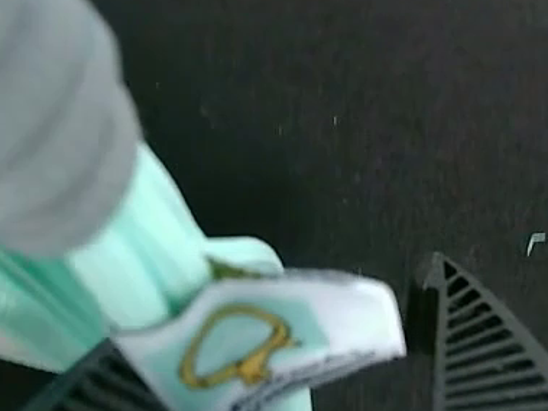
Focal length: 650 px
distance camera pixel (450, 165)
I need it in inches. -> 8.6 in
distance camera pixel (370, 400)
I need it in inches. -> 7.4 in
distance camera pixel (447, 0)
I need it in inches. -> 9.7 in
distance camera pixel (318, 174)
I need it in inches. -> 8.5 in
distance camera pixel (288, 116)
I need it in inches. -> 8.9 in
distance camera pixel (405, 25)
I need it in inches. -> 9.5 in
